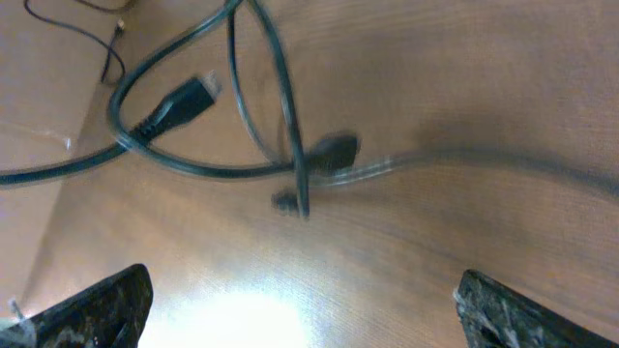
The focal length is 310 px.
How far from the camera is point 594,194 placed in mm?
135

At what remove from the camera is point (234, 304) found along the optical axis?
263 mm

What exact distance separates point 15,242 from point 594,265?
917mm

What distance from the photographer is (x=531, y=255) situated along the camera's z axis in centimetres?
14.4

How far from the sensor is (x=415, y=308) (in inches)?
6.73

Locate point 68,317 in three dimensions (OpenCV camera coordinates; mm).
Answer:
(-48, 29, 63)

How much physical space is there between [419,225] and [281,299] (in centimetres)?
11.7

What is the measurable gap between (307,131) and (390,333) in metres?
0.154

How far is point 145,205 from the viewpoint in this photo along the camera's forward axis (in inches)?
16.34

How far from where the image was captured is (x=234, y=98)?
33.7 centimetres

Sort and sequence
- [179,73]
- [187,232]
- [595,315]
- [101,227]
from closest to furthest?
[595,315]
[187,232]
[179,73]
[101,227]

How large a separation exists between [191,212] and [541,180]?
30.5 centimetres

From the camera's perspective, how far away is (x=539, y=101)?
15.6 cm

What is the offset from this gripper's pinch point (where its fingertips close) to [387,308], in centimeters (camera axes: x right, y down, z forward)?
(4.7, 4.4, 8.6)

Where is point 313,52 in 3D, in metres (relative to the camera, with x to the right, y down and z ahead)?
(0.006, -0.104, 0.272)

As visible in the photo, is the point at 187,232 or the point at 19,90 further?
the point at 19,90

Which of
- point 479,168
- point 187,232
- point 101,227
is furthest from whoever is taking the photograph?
point 101,227

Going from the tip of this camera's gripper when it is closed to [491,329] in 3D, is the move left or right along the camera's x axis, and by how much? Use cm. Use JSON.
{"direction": "right", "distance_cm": 4.8}

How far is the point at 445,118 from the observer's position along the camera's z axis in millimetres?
185

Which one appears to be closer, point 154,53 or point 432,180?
point 432,180

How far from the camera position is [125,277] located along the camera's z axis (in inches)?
3.20

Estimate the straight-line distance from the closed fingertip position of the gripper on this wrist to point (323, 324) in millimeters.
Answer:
128

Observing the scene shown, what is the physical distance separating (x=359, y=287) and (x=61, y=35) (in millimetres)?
819

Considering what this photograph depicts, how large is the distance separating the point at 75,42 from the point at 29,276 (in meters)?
0.529

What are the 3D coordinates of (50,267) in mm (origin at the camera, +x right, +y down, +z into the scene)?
(-516, 191, 627)

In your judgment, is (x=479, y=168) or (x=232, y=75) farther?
(x=232, y=75)

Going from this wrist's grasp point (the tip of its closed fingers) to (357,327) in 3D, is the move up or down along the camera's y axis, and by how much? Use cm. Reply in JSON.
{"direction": "down", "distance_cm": 5.9}
